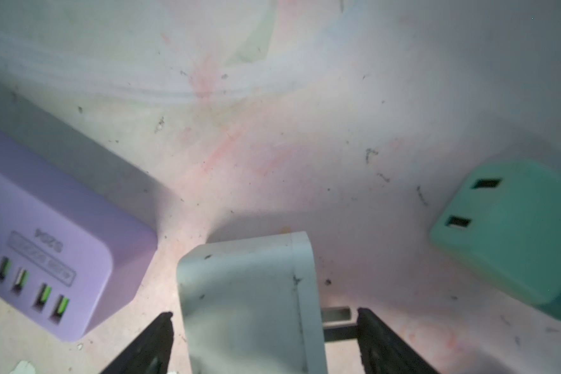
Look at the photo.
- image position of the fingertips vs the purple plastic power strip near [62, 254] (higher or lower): Lower
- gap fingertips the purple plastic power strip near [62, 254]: 0.091 m
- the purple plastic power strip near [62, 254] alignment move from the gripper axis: Left 0.087 m; up 0.025 m
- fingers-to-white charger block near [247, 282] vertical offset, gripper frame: Up 0.022 m
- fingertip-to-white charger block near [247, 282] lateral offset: Left 0.005 m
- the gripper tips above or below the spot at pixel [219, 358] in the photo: Above
